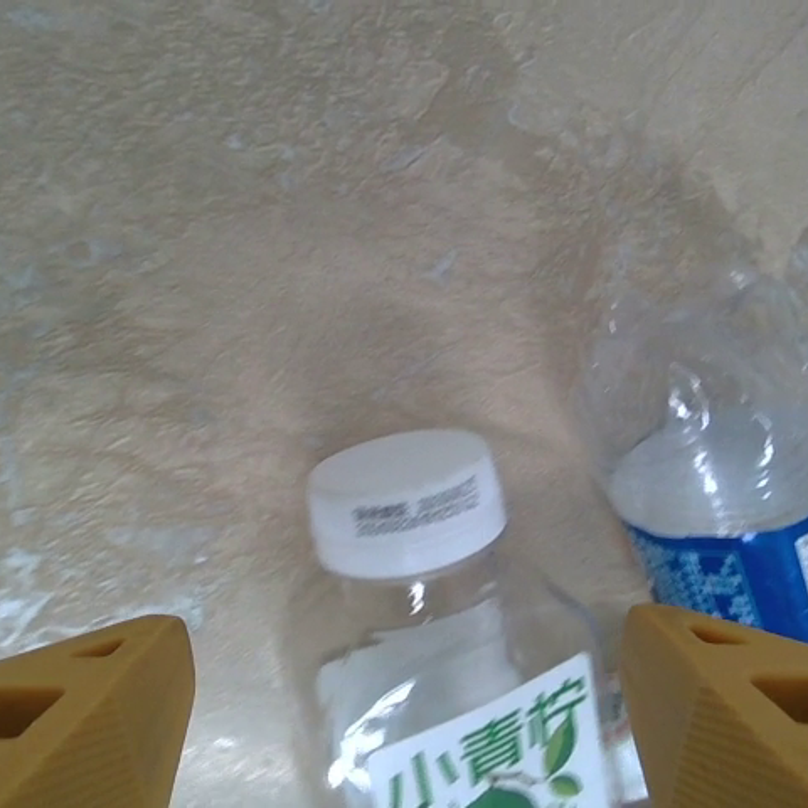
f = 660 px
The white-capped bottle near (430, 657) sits 13.0 cm from the camera.
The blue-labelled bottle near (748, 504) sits 8.7 cm from the gripper's fingertips.
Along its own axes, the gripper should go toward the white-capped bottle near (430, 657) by 0.6 cm to the right and 3.1 cm down.
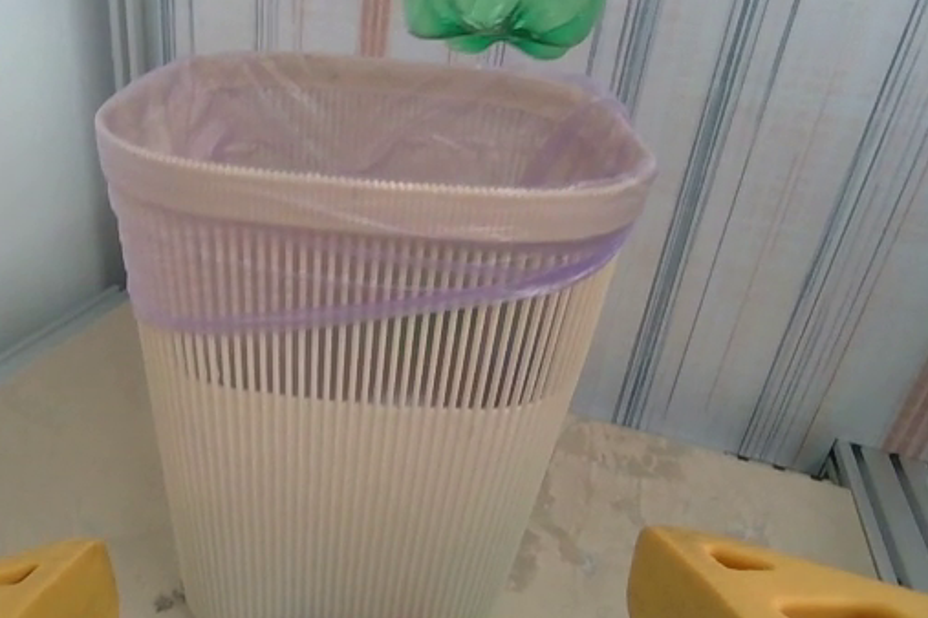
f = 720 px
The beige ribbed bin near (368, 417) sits 30.9 cm from the camera.
